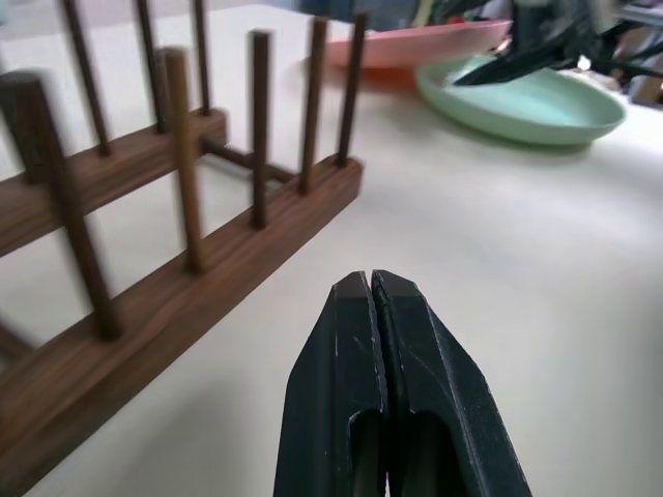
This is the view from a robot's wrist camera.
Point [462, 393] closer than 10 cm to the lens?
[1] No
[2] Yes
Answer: 2
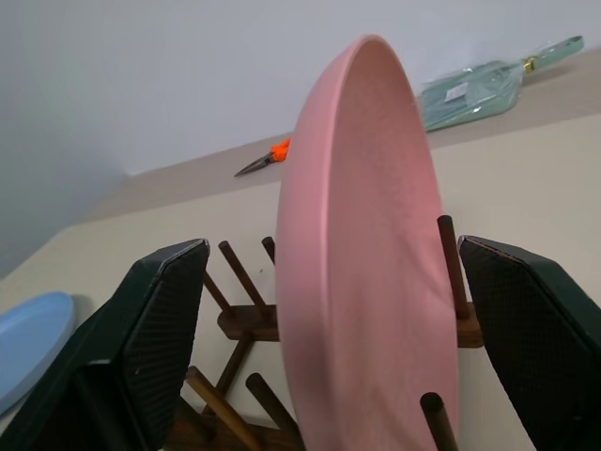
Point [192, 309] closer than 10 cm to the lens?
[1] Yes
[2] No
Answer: 1
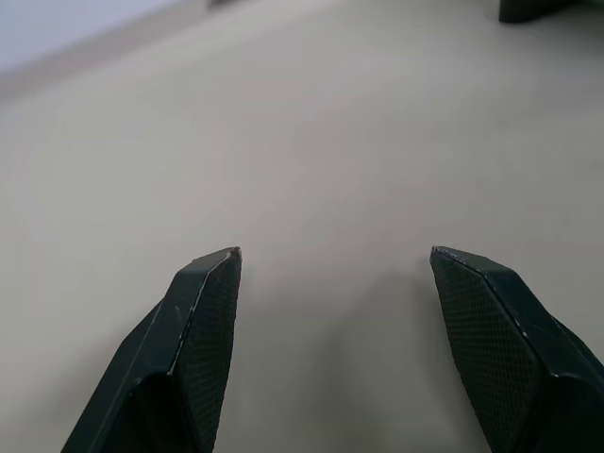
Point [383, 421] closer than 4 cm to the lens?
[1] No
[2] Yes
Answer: 1
